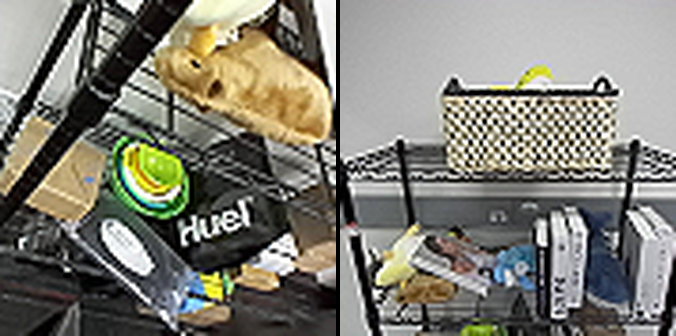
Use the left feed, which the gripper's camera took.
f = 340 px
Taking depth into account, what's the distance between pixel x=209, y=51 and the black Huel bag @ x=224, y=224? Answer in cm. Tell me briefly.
Measured point to point, pixel x=209, y=51 and the black Huel bag @ x=224, y=224 are 48.3 cm apart.
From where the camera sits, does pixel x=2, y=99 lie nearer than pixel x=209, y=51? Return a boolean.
False
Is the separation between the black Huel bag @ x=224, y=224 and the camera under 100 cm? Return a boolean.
True
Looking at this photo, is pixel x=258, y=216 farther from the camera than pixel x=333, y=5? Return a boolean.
True
